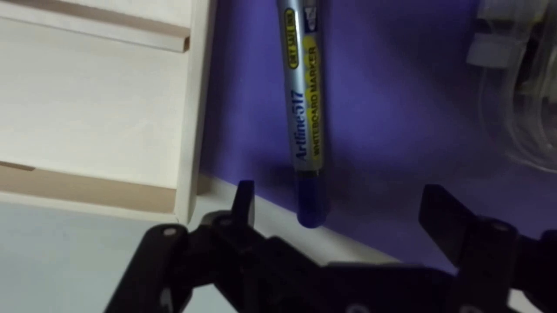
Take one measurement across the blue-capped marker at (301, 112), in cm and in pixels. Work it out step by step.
True span ≈ 1.8 cm
Edge pixels: (287, 114), (323, 111)
Span in pixels = sqrt((323 - 287)^2 + (114 - 111)^2) = 36 px
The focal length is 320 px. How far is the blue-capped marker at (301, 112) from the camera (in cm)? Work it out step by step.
Depth = focal length * true span / span in pixels = 320 * 1.8 / 36 = 16.0 cm
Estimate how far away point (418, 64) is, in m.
0.160
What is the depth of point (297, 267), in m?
0.086
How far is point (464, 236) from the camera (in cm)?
12.7
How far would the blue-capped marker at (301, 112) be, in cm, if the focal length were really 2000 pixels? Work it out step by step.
Depth = focal length * true span / span in pixels = 2000 * 1.8 / 36 = 100.0 cm
